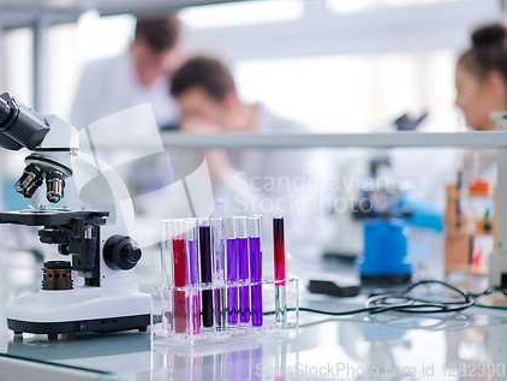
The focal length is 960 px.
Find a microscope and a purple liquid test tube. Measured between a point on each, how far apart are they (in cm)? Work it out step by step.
Microscope: at (63, 224), depth ≈ 128.1 cm
Purple liquid test tube: at (219, 271), depth ≈ 129.0 cm
Offset in the image plane ≈ 21.8 cm
Depth offset = 129.0 - 128.1 = 0.9 cm
Total distance = sqrt(offset in the image plane^2 + depth offset^2) = sqrt(21.8^2 + 0.9^2) = 21.8 cm
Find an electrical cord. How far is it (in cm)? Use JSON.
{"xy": [413, 301], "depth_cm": 153.6}
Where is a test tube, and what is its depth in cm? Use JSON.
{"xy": [194, 273], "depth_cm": 126.2}
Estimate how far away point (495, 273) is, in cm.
159.9
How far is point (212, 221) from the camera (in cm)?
129.0
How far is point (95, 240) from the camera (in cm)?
131.8
